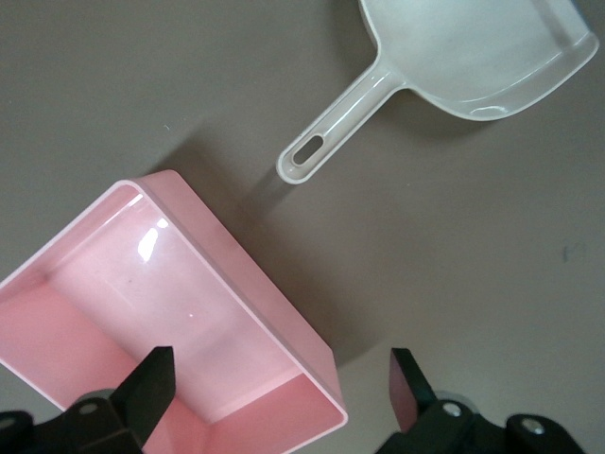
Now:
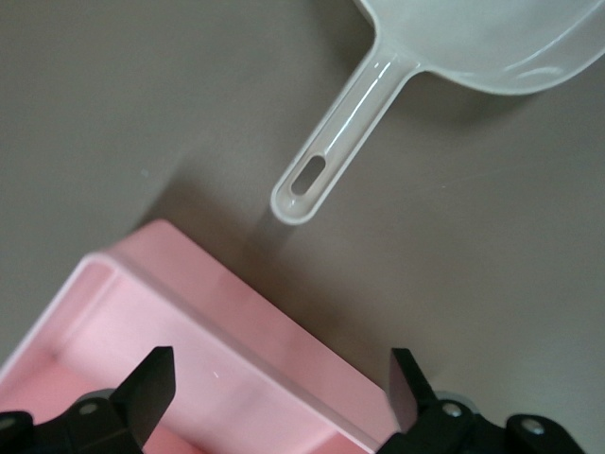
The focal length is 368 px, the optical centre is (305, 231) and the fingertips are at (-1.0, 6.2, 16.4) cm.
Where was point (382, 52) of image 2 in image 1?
[379, 68]
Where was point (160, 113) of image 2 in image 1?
[191, 80]
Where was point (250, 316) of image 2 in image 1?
[235, 261]
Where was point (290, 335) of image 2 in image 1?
[264, 284]
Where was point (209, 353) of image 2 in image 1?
[190, 294]
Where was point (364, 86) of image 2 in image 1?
[361, 91]
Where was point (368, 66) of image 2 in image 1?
[366, 77]
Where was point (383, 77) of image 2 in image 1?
[376, 87]
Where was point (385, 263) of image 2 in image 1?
[351, 239]
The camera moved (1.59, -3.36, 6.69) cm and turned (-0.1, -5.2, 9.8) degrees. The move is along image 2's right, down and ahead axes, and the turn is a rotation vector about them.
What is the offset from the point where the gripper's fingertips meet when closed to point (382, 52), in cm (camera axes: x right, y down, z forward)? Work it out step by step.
Same point in image 1: (379, 68)
Lens distortion: small
Without the rotation = (379, 68) rotated by (0.1, 5.2, -9.8) degrees = (385, 51)
Parallax in x = 385 - 382 = 3 px, too small to triangulate
Depth ≈ 22.0 cm
Right of the camera = (x - centre x) · depth / focal length = (382 - 305) · 22.0 / 368 = 4.6 cm
Down from the camera = (y - centre y) · depth / focal length = (52 - 231) · 22.0 / 368 = -10.7 cm
Offset = (right, down, depth) - fingertips = (4.6, -10.7, 22.0) - (-1.0, 6.2, 16.4) = (5.6, -16.9, 5.6) cm
Between the fingers? no
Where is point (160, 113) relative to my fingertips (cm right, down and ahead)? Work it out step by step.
Same point in image 1: (191, 80)
Lens distortion: small
Without the rotation = (191, 80) rotated by (0.1, 5.2, -9.8) degrees = (203, 101)
Parallax in x = 203 - 160 = 43 px
Pixels from centre = 203 - 305 = -102 px
Depth = (focal length · move right - pixels from centre · move ahead) / parallax = (368 · 1.59 - (-102) · 6.69) / 43 = (585.12 - (-682.38)) / 43 = 1267.5 / 43 = 29.5 cm
Right of the camera ≈ -11.8 cm
Down from the camera ≈ -9.6 cm
Offset = (right, down, depth) - fingertips = (-11.8, -9.6, 29.5) - (-1.0, 6.2, 16.4) = (-10.8, -15.8, 13.1) cm
Between the fingers? no
